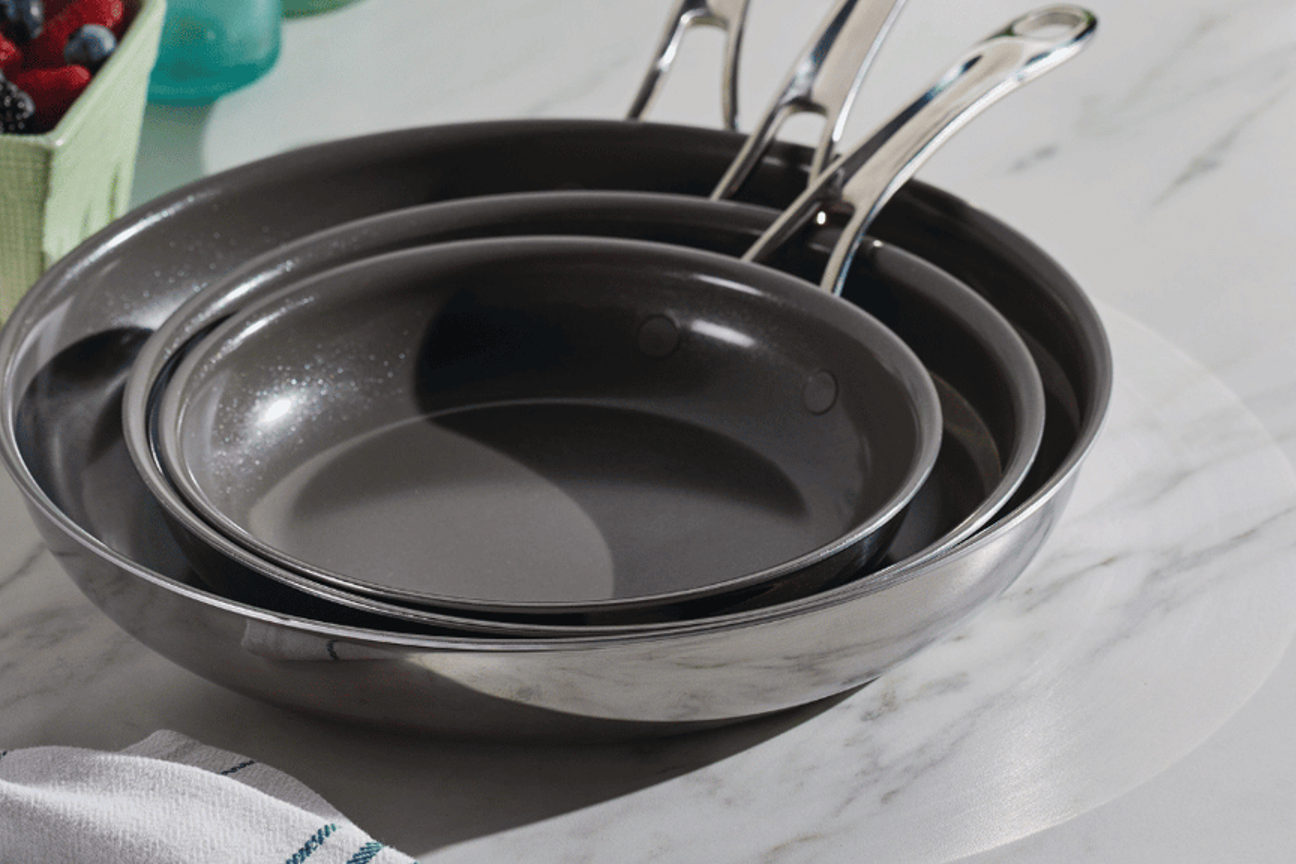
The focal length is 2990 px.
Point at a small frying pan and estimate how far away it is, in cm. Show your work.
Position in the image: (539, 407)
Edges: (156, 482), (1086, 32)
Apparent span = sqrt((1086 - 156)^2 + (482 - 32)^2) = 1033 px
True span: about 29.1 cm
Distance = focal length * true span / apparent span = 2990 * 29.1 / 1033 = 84.2 cm
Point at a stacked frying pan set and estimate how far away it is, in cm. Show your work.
Position in the image: (575, 386)
Edges: (42, 521), (1055, 266)
Apparent span = sqrt((1055 - 42)^2 + (521 - 266)^2) = 1045 px
True span: about 29.1 cm
Distance = focal length * true span / apparent span = 2990 * 29.1 / 1045 = 83.3 cm
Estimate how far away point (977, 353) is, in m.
0.83
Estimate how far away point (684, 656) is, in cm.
69.6
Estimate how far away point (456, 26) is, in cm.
111.7
